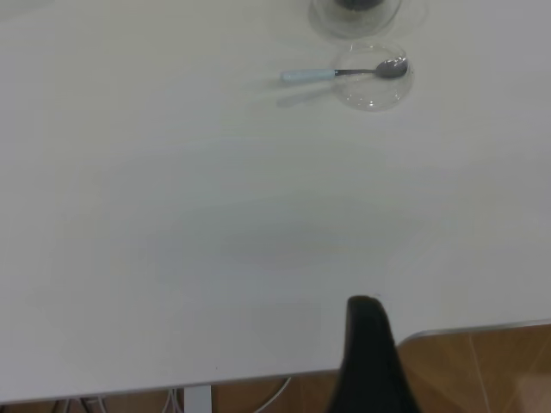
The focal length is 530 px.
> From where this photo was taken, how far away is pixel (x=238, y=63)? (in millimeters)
592 millimetres
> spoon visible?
yes
